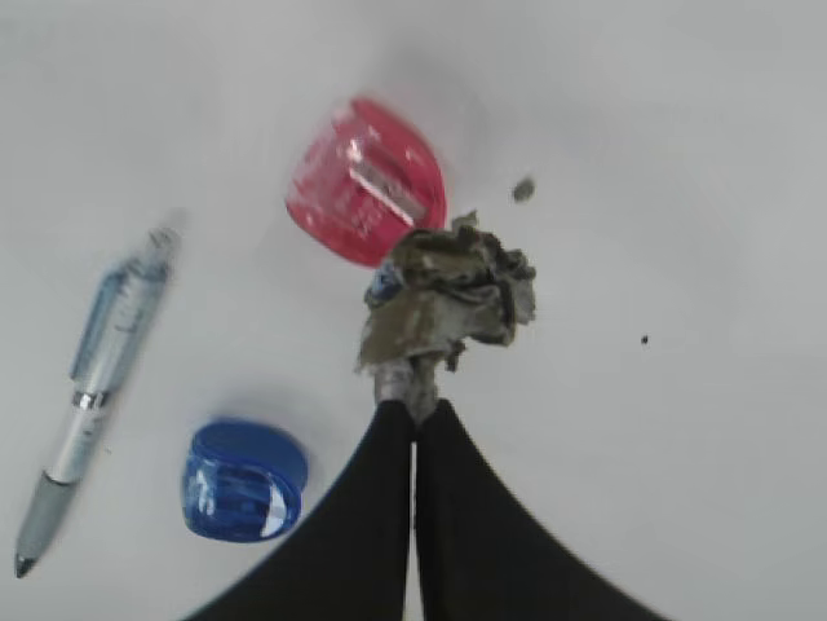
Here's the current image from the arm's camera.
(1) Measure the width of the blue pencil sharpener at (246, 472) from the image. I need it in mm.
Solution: 37 millimeters
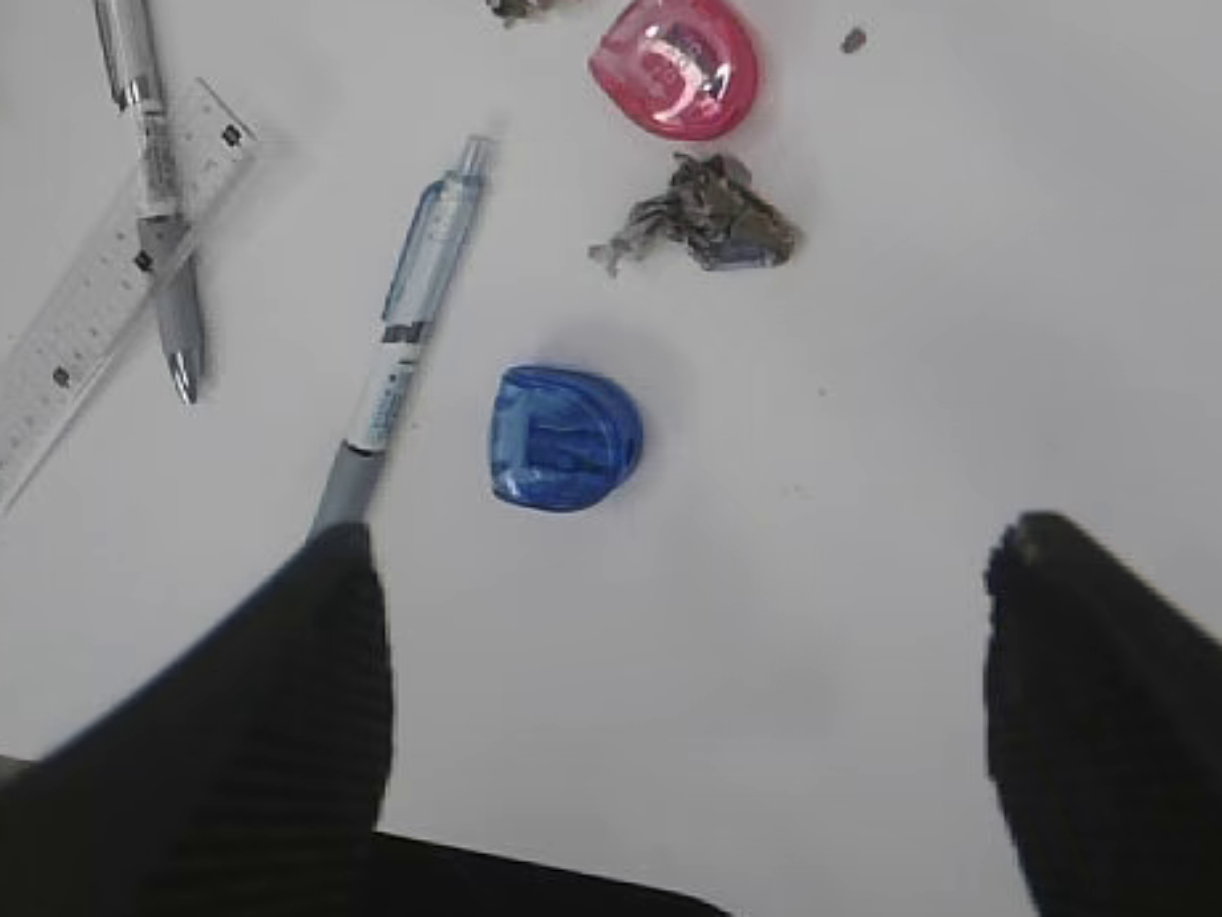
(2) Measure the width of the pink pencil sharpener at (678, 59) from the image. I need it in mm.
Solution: 42 millimeters
